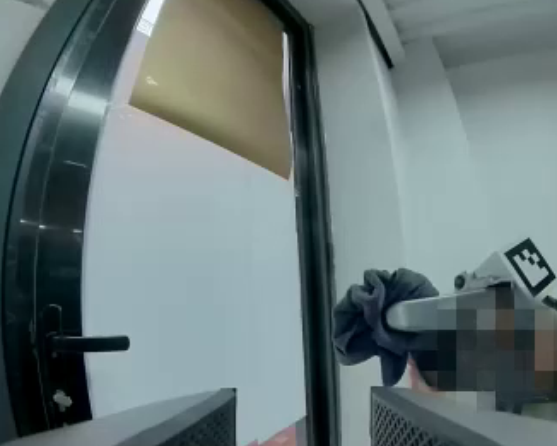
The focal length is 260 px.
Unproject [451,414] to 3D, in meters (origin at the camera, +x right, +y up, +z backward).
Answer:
(0.047, -0.050, -0.049)

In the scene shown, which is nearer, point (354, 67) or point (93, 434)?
point (93, 434)

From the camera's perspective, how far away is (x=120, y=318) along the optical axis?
42.5 centimetres

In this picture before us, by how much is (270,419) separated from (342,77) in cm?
136.5

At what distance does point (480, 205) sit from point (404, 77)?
0.88 meters

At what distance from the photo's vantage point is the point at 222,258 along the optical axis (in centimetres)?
65.5

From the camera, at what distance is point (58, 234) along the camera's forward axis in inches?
14.48

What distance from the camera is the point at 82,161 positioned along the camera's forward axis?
0.43 meters

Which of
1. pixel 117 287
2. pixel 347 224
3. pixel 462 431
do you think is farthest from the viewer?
pixel 347 224

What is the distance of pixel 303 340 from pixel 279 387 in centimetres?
18.9

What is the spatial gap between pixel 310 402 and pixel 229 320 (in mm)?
510

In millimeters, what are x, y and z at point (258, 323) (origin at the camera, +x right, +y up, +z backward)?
(-59, -286, -697)

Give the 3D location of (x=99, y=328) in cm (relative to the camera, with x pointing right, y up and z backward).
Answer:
(-32.5, -17.7, -39.0)

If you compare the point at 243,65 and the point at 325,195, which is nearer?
the point at 243,65

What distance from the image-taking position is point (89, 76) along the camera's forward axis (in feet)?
1.48

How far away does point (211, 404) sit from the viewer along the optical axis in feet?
0.23

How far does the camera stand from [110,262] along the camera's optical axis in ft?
1.45

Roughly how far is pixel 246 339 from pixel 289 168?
1.972ft

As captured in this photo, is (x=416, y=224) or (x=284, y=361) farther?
(x=416, y=224)

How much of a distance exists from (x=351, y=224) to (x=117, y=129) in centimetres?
79.0

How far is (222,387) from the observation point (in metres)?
0.55

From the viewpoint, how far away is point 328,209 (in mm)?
1016

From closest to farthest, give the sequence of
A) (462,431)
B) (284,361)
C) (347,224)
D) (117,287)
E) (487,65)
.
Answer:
1. (462,431)
2. (117,287)
3. (284,361)
4. (347,224)
5. (487,65)
